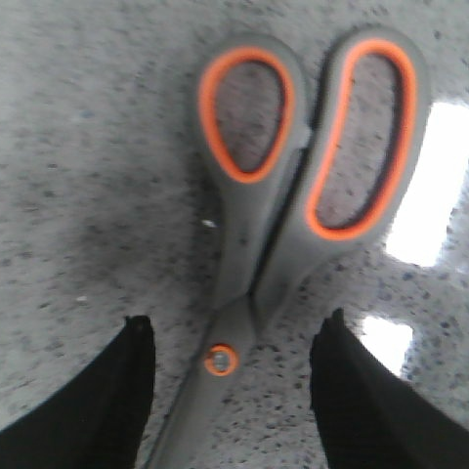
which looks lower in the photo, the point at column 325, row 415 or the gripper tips the point at column 325, row 415
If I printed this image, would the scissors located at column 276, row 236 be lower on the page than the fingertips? no
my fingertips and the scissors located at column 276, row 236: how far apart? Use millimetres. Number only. 53
